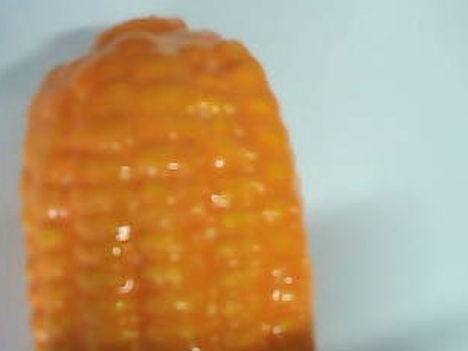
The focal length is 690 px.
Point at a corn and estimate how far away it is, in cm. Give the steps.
Pixel: (174, 312)
Edge pixels: (36, 340), (311, 317)
Apparent span = sqrt((311 - 36)^2 + (340 - 317)^2) = 276 px
True span ≈ 4.3 cm
Depth = focal length * true span / apparent span = 690 * 4.3 / 276 = 10.8 cm
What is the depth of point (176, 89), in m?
0.103
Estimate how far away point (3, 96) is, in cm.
15.5
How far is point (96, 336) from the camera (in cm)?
10.2
